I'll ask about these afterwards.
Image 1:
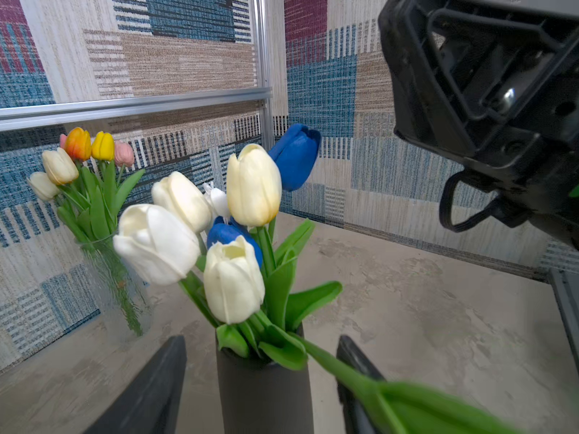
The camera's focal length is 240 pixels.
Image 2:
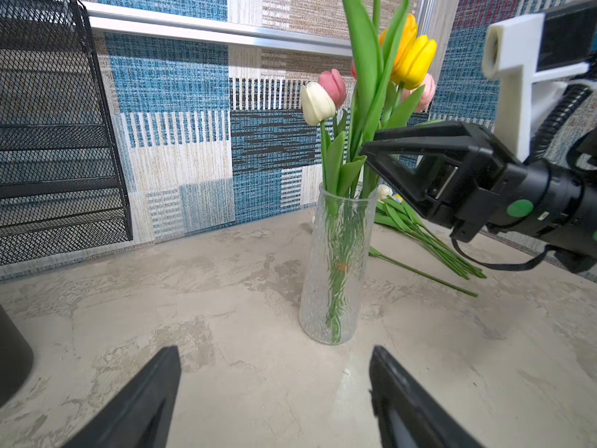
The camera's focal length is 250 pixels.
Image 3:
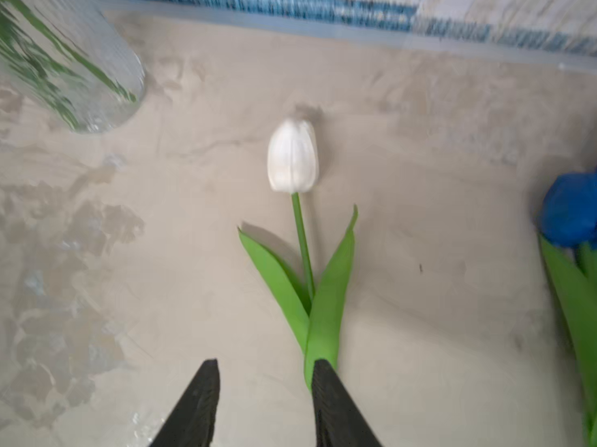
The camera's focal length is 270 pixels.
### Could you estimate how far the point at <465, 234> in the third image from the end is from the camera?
Depth: 65.6 cm.

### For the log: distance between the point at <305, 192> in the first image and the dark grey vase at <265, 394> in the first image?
Somewhere around 72.8 cm.

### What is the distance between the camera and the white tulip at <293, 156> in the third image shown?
Estimated at 17.1 cm.

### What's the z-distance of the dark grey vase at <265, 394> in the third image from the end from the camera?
About 18.0 cm.

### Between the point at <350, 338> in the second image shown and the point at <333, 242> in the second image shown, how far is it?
It comes to 14.8 cm.

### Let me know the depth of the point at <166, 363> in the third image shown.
The depth is 17.0 cm.

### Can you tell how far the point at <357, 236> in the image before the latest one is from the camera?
29.2 cm from the camera.

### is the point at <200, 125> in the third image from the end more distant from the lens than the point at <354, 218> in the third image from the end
no

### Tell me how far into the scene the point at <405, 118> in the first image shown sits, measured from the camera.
Roughly 16.2 cm.

